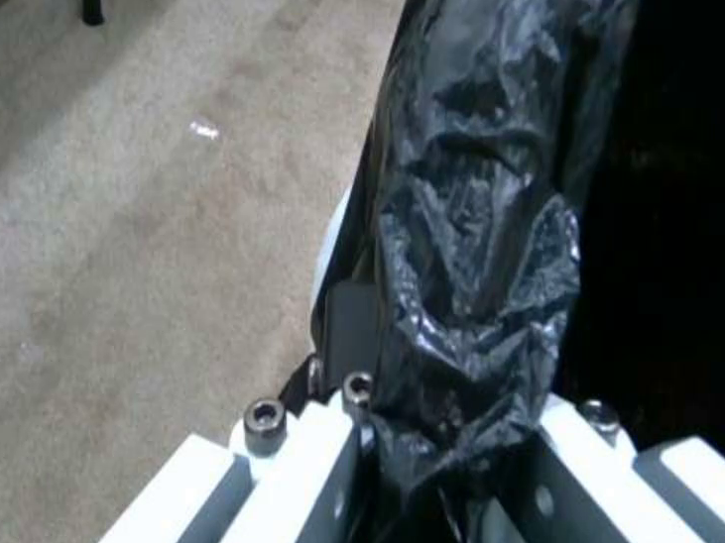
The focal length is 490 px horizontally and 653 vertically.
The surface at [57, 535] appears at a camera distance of 16.6 in.
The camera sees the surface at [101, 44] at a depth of 26.3 in.
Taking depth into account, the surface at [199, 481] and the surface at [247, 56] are 29.4 in apart.
